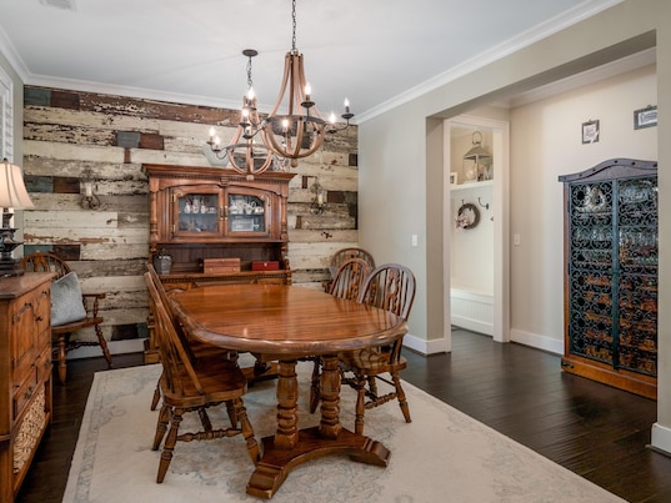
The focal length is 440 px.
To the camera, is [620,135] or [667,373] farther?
[620,135]

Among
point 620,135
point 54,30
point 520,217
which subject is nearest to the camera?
point 54,30

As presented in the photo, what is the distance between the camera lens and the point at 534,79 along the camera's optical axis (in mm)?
3217

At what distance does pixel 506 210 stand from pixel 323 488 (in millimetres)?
3748

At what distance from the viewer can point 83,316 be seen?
3569 millimetres

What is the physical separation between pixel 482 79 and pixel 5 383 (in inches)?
144

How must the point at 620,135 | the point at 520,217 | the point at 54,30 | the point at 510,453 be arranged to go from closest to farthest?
the point at 510,453, the point at 54,30, the point at 620,135, the point at 520,217

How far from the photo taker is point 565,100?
433 centimetres

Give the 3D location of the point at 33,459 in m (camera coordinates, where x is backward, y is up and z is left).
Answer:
(-2.18, -1.07, 1.55)

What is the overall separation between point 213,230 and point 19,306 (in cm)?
255

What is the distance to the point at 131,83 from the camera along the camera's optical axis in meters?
4.05

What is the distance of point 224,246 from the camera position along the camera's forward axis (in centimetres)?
459

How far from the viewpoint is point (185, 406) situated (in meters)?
1.92

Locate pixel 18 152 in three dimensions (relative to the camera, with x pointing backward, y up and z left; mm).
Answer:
(-3649, 848, 2728)

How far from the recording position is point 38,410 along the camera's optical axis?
233 centimetres

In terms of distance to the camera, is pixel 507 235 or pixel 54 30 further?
pixel 507 235

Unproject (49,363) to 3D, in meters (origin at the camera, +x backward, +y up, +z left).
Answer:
(-2.53, -0.67, 1.70)

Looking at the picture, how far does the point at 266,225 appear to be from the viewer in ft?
15.0

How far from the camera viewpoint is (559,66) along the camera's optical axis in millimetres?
2994

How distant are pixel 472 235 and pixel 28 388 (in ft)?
16.8

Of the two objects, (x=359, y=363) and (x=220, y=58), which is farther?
(x=220, y=58)

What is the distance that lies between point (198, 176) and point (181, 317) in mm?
2284

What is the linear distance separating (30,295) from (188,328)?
79 cm
